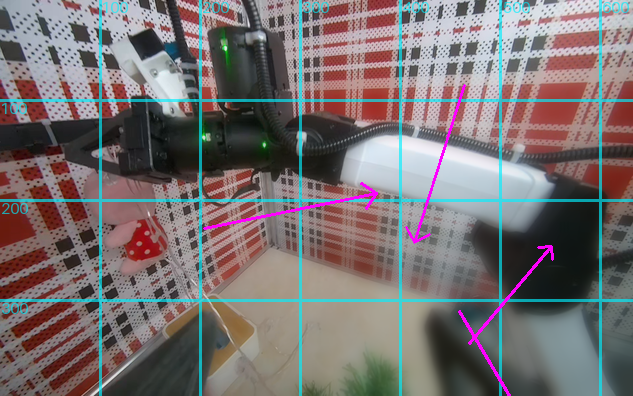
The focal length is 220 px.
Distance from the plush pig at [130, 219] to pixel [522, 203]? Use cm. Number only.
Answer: 53.1
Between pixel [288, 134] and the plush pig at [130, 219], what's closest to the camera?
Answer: pixel [288, 134]
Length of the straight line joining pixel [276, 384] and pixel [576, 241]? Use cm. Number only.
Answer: 50.0
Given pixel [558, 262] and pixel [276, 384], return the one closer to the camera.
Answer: pixel [558, 262]
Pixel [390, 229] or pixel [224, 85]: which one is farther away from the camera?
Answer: pixel [390, 229]
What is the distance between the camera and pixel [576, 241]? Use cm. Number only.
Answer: 17.6
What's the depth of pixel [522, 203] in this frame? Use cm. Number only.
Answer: 18.6
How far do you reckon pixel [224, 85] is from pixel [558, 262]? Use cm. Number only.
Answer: 32.3
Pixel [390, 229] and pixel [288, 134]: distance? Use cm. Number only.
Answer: 56.8
